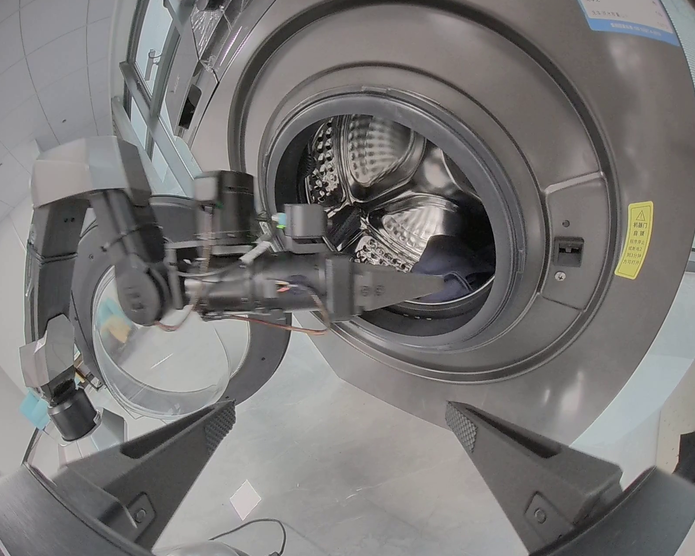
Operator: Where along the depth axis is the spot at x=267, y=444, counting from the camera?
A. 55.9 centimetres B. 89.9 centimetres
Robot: A.
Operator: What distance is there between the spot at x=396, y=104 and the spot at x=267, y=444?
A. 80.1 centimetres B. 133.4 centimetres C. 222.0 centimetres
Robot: A.
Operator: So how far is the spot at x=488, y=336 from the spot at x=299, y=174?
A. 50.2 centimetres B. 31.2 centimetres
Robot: B.
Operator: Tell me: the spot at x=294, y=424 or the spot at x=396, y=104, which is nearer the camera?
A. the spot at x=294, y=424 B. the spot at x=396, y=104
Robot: B.
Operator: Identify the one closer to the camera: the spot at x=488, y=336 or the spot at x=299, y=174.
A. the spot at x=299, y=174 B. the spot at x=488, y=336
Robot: B.
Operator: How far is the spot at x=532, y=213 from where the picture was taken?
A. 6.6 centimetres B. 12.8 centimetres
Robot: B.
